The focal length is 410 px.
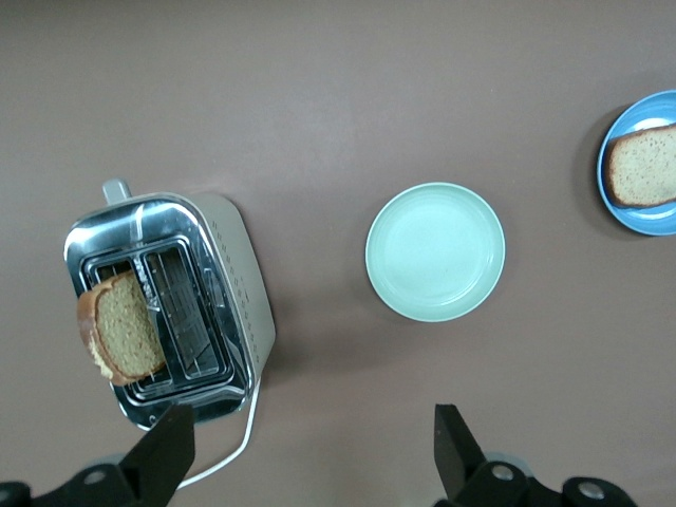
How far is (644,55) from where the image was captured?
0.560m

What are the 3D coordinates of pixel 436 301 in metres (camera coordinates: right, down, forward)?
(0.140, 0.064, 0.602)

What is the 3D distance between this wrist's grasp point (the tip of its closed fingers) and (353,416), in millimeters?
508

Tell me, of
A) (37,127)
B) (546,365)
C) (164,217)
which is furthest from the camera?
(546,365)

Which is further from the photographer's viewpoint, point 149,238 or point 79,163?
point 79,163

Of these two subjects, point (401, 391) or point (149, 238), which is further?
point (401, 391)

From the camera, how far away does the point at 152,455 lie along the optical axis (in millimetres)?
117

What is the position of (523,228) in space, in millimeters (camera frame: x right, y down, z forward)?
(266, -43, 595)

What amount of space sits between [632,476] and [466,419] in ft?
0.968

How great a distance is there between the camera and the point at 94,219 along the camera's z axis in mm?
404

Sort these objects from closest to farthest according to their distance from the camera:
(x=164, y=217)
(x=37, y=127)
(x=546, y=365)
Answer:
(x=164, y=217)
(x=37, y=127)
(x=546, y=365)

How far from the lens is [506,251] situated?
0.600 m

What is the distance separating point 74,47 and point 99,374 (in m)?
0.467

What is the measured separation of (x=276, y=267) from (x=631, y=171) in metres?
0.519

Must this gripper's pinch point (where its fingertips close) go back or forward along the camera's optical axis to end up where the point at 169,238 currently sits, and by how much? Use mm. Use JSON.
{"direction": "forward", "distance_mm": 242}

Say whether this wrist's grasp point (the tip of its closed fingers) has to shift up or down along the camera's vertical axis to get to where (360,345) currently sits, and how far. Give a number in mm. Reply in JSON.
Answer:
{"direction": "down", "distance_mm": 70}

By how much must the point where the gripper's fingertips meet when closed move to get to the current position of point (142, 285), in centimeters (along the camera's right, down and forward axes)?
(-19.2, -3.4, 24.9)

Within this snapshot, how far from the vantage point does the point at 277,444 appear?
0.641 meters

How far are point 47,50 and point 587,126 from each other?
749 mm

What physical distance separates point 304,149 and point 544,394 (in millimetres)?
523

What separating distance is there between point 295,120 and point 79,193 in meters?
0.323

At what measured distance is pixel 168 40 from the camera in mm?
546

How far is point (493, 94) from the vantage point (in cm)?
56.5

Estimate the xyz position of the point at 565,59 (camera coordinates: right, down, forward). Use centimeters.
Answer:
(30.9, -27.4, 55.9)

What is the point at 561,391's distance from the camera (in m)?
0.636

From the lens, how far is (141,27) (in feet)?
1.780

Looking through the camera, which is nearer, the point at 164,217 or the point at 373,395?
the point at 164,217
